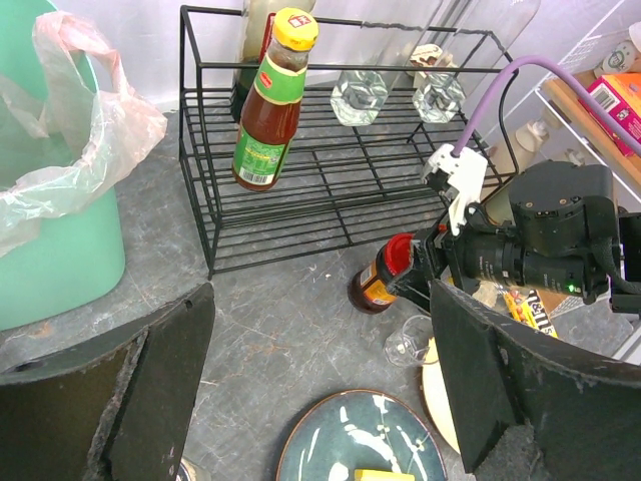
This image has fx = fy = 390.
The gripper needs to line up with the bottle at pixel (270, 114); what side-to-side move does that take?
left by 4.4 cm
I wonder which is closer to the gripper fingertips, the blue plate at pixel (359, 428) or the green bin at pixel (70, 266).
the green bin
The bottle at pixel (270, 114) — how far ahead of the fingertips along the approach axis?
approximately 22.0 cm
